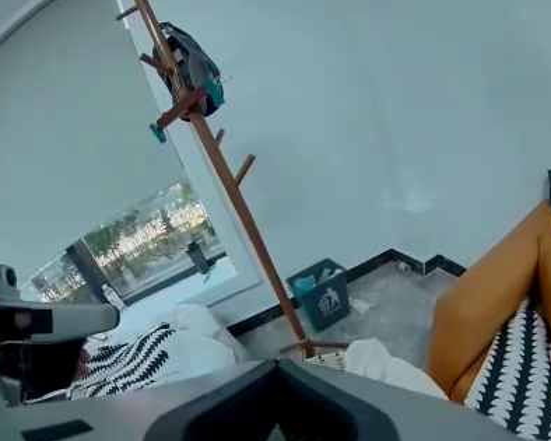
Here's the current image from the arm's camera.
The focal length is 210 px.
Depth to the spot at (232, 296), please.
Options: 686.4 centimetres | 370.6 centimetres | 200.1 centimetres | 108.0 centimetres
108.0 centimetres
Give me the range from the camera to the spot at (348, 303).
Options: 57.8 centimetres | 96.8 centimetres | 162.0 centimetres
96.8 centimetres
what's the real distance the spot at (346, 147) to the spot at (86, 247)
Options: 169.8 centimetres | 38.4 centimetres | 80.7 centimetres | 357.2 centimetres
169.8 centimetres
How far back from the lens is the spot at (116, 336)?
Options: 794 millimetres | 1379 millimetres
794 millimetres
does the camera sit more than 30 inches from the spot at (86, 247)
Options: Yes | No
Yes
